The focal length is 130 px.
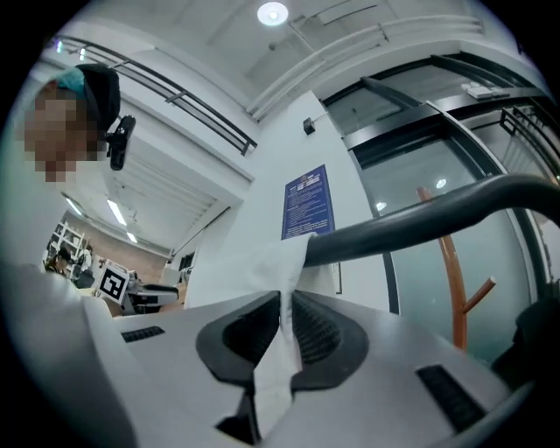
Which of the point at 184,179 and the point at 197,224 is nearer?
the point at 184,179

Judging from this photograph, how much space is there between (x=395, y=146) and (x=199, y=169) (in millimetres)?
1692

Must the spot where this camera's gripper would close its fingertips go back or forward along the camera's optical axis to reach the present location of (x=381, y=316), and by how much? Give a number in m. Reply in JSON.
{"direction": "back", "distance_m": 0.051}

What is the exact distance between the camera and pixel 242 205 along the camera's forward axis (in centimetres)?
132.3

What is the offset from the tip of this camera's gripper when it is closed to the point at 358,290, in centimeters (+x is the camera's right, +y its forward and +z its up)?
(24.9, 27.0, -15.9)

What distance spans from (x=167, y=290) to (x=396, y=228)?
0.444 m

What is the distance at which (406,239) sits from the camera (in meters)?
0.061

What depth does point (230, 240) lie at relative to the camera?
119.0 cm

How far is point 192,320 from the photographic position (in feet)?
0.179

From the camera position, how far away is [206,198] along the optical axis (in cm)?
176.1

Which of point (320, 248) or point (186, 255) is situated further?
point (186, 255)

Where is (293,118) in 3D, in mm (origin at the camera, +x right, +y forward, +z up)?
(115, 1433, 1404)

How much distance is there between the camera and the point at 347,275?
1.374ft

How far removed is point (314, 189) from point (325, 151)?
0.983 ft

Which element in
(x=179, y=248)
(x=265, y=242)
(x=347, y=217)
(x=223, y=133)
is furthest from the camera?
(x=179, y=248)

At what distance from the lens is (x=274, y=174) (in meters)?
1.090

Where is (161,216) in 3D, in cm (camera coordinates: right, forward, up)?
(-267.5, 224.9, 21.6)

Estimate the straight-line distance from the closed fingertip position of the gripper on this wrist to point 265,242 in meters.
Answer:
0.698

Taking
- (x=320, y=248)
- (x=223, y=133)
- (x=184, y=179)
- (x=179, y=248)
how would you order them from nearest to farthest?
(x=320, y=248), (x=184, y=179), (x=223, y=133), (x=179, y=248)

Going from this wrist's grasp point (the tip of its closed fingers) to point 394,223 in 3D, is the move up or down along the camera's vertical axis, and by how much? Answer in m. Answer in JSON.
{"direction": "up", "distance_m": 0.055}

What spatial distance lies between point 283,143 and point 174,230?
3422 mm

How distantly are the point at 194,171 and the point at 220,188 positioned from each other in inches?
11.17

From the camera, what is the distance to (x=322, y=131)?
2.846ft

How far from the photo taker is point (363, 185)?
0.519 metres

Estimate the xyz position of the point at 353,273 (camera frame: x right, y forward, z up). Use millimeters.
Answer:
(235, 410, -161)

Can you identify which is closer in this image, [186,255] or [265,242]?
[265,242]

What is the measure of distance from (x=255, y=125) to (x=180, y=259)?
5.587 m
